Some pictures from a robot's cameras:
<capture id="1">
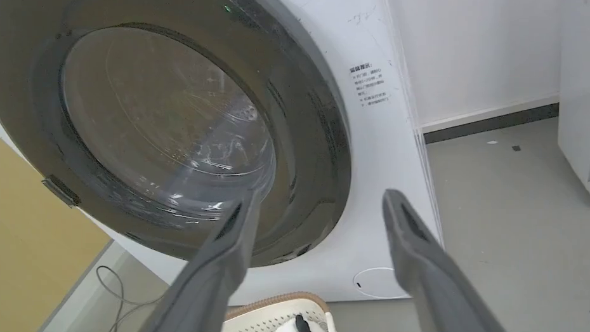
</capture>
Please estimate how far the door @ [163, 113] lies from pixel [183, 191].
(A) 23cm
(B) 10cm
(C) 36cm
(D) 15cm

D

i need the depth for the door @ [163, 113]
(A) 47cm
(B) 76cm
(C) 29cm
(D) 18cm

A

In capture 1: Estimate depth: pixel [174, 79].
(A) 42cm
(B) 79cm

A

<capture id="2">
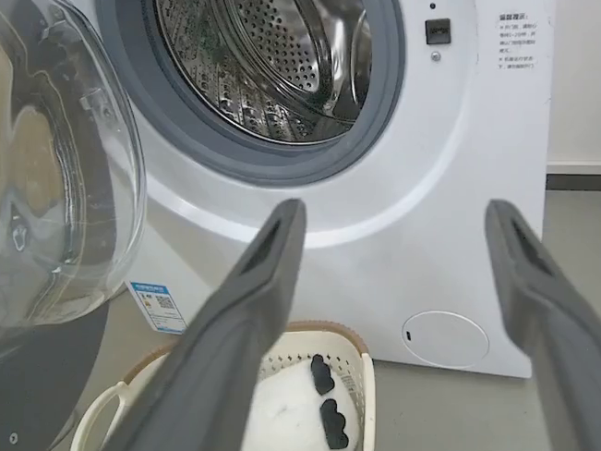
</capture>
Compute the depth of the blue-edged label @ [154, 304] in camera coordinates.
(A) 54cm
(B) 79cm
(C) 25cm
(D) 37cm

B

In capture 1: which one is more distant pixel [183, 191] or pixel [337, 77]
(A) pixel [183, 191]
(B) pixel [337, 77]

A

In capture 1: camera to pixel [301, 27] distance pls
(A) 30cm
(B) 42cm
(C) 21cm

A

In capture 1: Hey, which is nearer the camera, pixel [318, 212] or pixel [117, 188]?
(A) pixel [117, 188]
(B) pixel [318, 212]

B

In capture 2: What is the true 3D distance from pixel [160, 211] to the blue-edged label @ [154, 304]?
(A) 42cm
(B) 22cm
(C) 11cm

B

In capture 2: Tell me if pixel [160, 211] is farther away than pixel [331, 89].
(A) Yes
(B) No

B

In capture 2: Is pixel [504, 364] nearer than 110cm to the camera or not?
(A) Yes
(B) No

A

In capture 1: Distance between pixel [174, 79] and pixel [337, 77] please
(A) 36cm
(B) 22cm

B

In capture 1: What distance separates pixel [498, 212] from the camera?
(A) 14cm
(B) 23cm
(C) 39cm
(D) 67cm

D

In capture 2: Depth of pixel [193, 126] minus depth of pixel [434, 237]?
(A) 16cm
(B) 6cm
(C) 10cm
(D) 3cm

C

